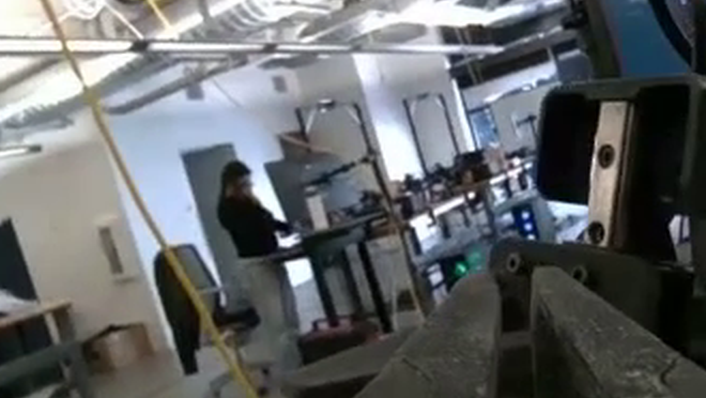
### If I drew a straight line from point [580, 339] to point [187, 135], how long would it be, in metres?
5.450 metres

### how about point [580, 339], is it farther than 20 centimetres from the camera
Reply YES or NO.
NO

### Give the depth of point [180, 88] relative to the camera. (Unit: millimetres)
5443 millimetres

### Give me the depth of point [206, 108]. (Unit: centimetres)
539.5 centimetres

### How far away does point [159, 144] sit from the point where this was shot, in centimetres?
534.0 centimetres

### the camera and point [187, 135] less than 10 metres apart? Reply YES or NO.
YES

